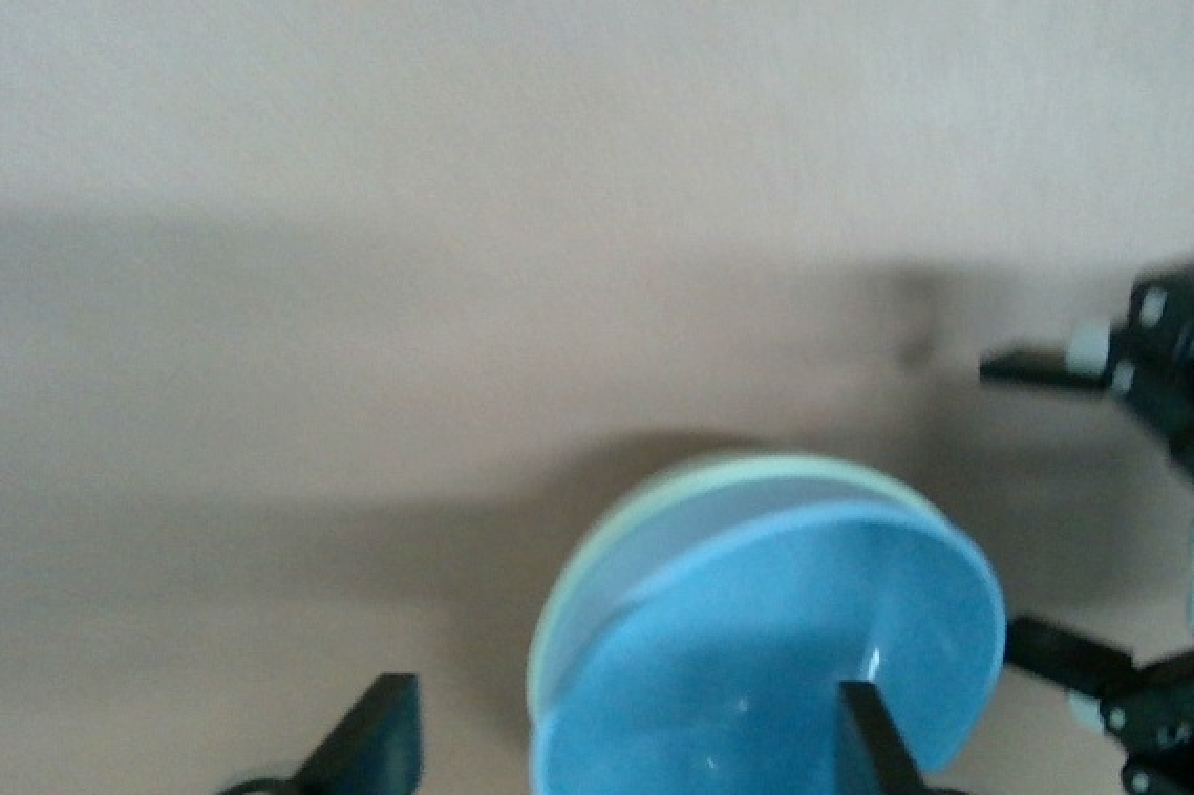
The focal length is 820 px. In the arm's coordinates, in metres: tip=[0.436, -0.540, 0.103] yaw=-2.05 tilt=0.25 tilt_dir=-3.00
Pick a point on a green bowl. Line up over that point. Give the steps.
Green bowl: pixel (628, 533)
Going straight down, the gripper lands at: (598, 529)
Error right in the picture ~ 0.005 m
Error up in the picture ~ 0.025 m
Picture right, in the arm's axes = (cos(yaw), sin(yaw)) = (cos(-2.05), sin(-2.05)) = (-0.461, -0.887)
Picture up, in the arm's axes = (-sin(yaw), cos(yaw)) = (0.887, -0.461)
Move = error right * picture right + error up * picture up = 0.005 * (-0.461, -0.887) + 0.025 * (0.887, -0.461) = (0.020, -0.016) m
Goal = tip + move = (0.436, -0.540) + (0.020, -0.016) = (0.456, -0.556) m
Length of the move = sqrt(0.020**2 + (-0.016)**2) = 0.026 m
Lined up before the move (within 0.02 m)? 0.026 >= 0.02, so no
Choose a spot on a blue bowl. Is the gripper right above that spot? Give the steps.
Blue bowl: pixel (766, 699)
Going straight down, the gripper lands at: (598, 529)
Error right in the picture ~ 0.047 m
Error up in the picture ~ -0.048 m
Picture right, in the arm's axes = (cos(yaw), sin(yaw)) = (cos(-2.05), sin(-2.05)) = (-0.461, -0.887)
Picture up, in the arm's axes = (-sin(yaw), cos(yaw)) = (0.887, -0.461)
Move = error right * picture right + error up * picture up = 0.047 * (-0.461, -0.887) + (-0.048) * (0.887, -0.461) = (-0.064, -0.020) m
Goal = tip + move = (0.436, -0.540) + (-0.064, -0.020) = (0.372, -0.560) m
Length of the move = sqrt((-0.064)**2 + (-0.020)**2) = 0.067 m
Lined up (within 0.02 m)? 0.067 >= 0.02, so no
